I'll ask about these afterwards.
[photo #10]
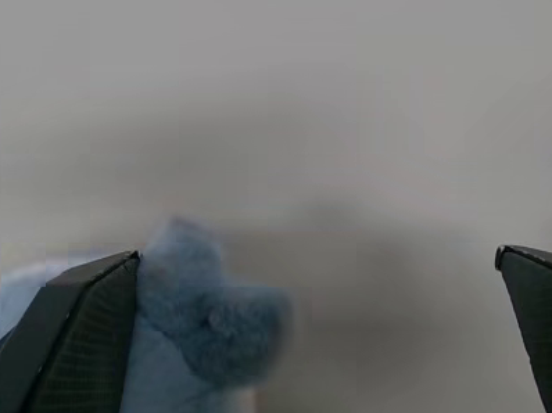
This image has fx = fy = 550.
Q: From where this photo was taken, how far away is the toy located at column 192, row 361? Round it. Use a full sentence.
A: The depth of the toy located at column 192, row 361 is 4in.
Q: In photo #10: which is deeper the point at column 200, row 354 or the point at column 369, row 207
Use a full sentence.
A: Comparing the point at column 369, row 207 and the point at column 200, row 354, the more distant object is the point at column 369, row 207.
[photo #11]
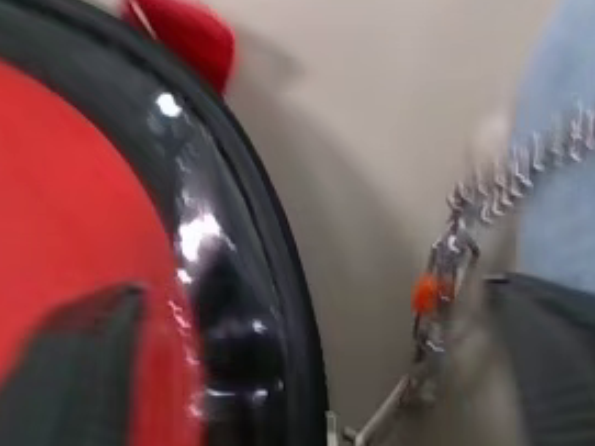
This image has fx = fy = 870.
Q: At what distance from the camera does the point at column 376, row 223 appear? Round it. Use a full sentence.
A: In camera coordinates, the point at column 376, row 223 has a depth of 5in.
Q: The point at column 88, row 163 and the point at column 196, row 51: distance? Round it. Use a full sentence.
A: As the crow flies, the point at column 88, row 163 to the point at column 196, row 51 is 1in.
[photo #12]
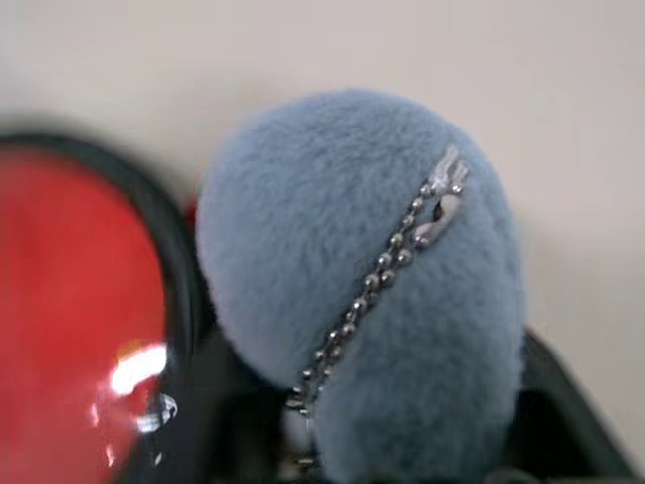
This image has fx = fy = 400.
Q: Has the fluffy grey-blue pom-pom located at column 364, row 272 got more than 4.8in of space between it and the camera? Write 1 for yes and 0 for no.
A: 0
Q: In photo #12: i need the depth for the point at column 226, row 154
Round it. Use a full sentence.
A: The camera sees the point at column 226, row 154 at a depth of 3in.
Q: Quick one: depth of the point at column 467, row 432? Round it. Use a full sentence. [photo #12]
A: The point at column 467, row 432 appears at a camera distance of 2in.
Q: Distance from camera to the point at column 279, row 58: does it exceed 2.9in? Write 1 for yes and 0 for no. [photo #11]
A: 1
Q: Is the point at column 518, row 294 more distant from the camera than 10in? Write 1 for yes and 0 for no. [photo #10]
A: 0
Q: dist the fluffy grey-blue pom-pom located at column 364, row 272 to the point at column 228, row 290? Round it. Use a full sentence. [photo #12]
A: As the crow flies, the fluffy grey-blue pom-pom located at column 364, row 272 to the point at column 228, row 290 is 1in.
